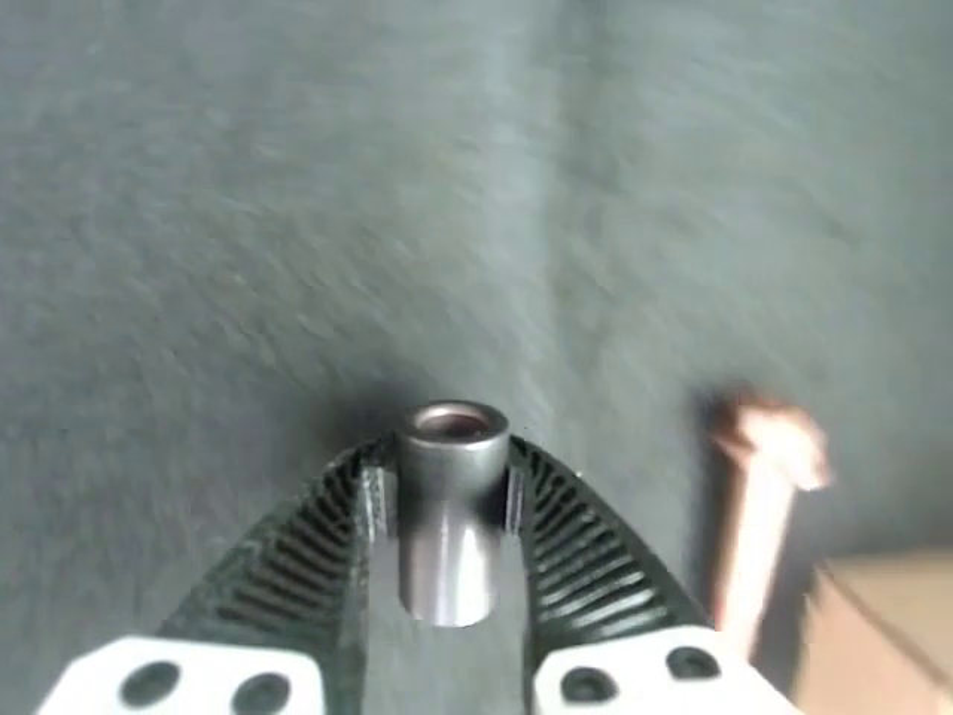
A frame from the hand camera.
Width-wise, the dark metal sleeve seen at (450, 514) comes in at 0.02 meters.
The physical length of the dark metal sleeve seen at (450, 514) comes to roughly 0.04 meters.
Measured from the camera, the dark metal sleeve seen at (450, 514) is 0.12 meters away.
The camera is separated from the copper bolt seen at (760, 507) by 0.18 meters.
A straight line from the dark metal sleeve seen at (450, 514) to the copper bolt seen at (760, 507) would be 0.10 meters long.
